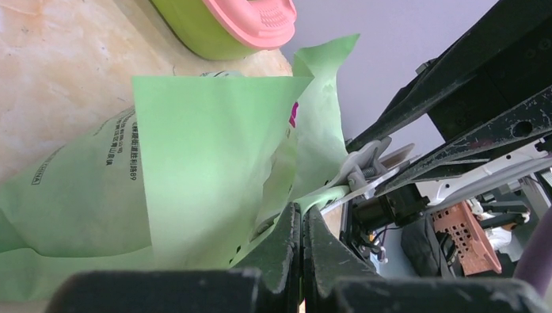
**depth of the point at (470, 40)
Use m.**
That's 0.172m.

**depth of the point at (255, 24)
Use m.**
That's 0.429m.

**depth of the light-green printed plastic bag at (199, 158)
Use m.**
That's 0.139m.

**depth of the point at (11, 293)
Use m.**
That's 0.194m.

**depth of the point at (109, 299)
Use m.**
That's 0.033m.

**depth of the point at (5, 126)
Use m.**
That's 0.237m.

